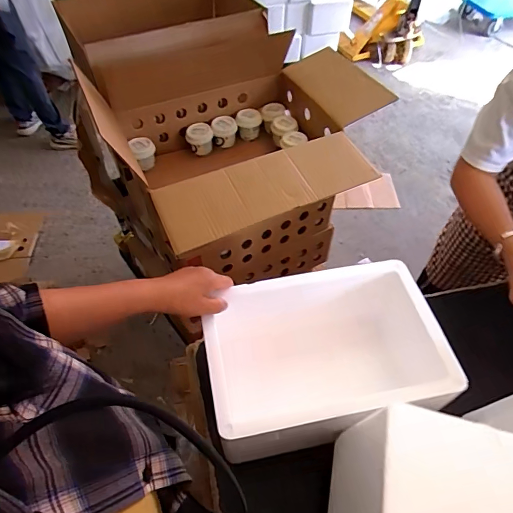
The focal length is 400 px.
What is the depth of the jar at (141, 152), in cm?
100.9
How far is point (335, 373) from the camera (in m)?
0.554
